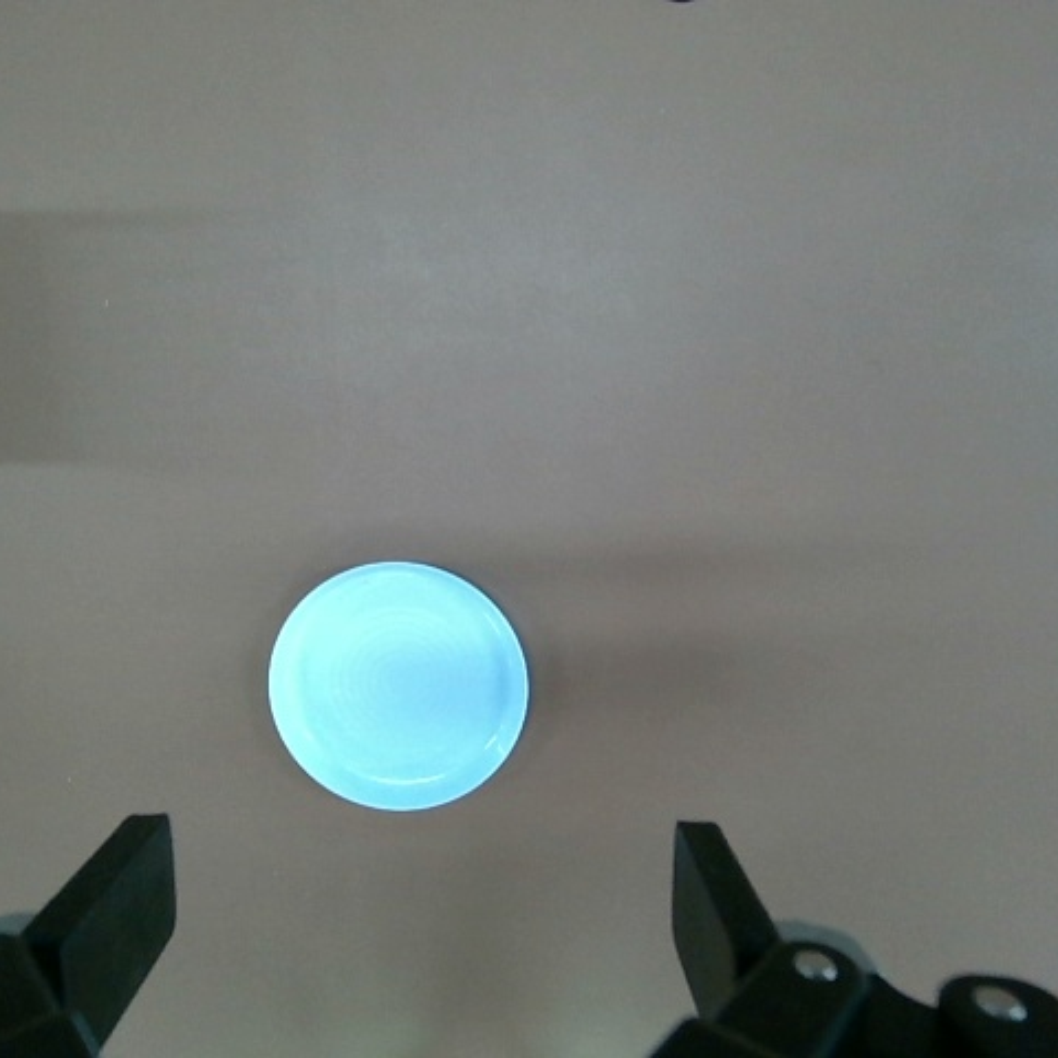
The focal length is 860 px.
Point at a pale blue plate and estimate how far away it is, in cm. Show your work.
Position in the image: (397, 673)
Edges: (270, 686), (527, 686)
Apparent span = 527 − 270 = 257 px
Real span ≈ 18.8 cm
Distance from the camera = focal length × real span / apparent span = 860 × 18.8 / 257 = 62.9 cm
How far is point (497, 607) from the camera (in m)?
0.618
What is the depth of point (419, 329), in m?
0.591
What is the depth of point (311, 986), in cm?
67.1
